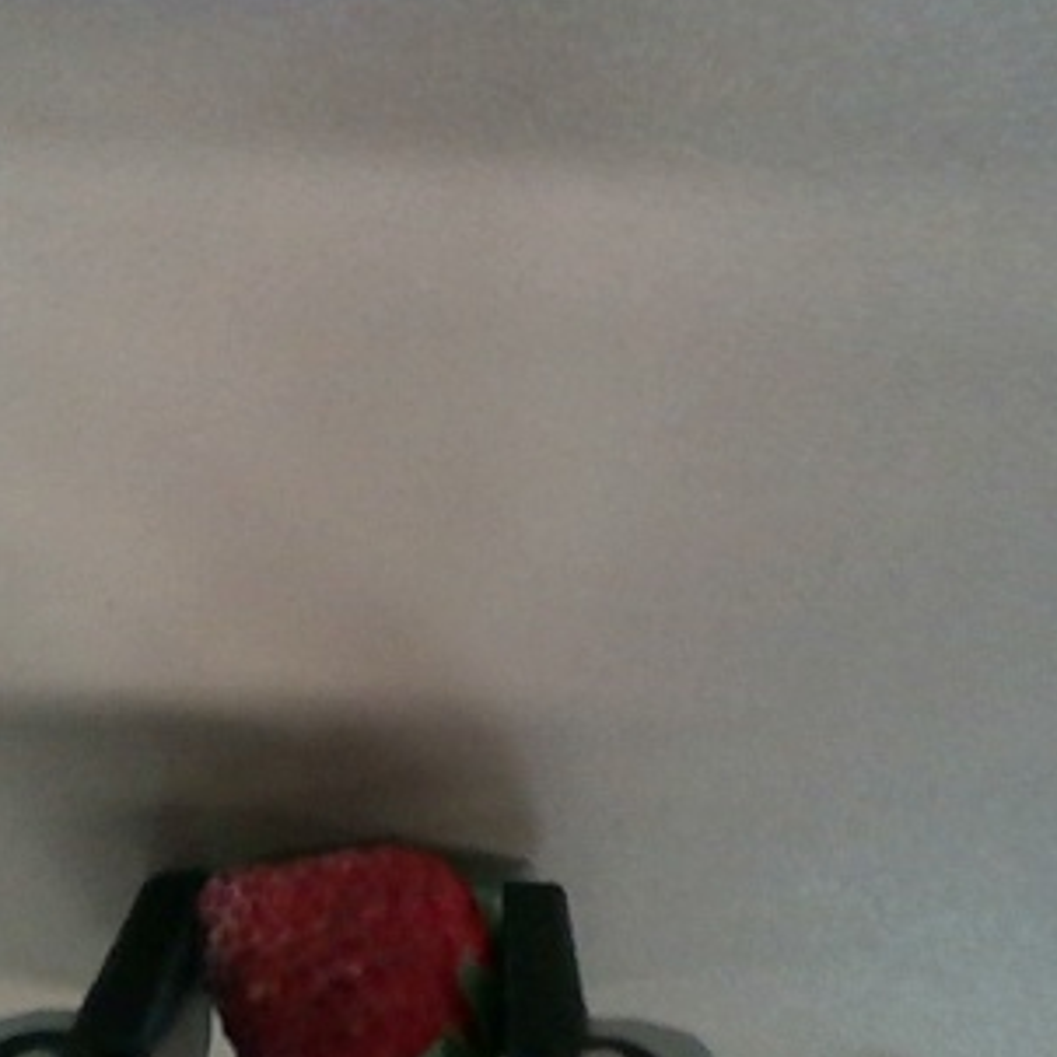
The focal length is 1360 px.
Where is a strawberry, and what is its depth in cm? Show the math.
Location: (351, 960)
Edges: (227, 1024), (488, 994)
Size in pixels = sqrt((488 - 227)^2 + (1024 - 994)^2) = 263 px
True size: about 2.6 cm
Distance from the camera = focal length * true size / size in pixels = 1360 * 2.6 / 263 = 13.4 cm
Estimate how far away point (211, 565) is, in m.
0.132
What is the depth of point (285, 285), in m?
0.118
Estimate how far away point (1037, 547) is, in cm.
13.7
